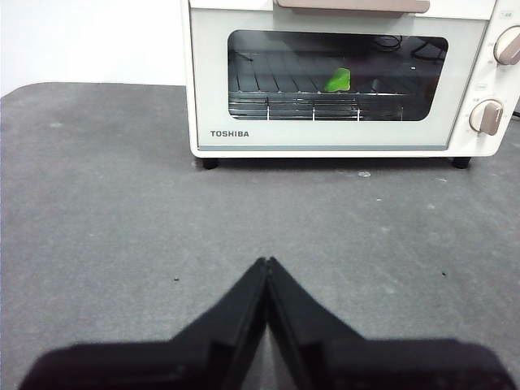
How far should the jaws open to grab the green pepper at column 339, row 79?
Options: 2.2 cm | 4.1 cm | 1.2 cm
2.2 cm
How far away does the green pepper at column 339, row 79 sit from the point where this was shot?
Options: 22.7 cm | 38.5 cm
38.5 cm
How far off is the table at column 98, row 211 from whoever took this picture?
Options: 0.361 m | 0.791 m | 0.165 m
0.361 m
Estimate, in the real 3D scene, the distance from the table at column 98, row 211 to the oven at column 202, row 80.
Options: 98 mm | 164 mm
164 mm
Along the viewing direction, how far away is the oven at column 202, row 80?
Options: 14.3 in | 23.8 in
14.3 in
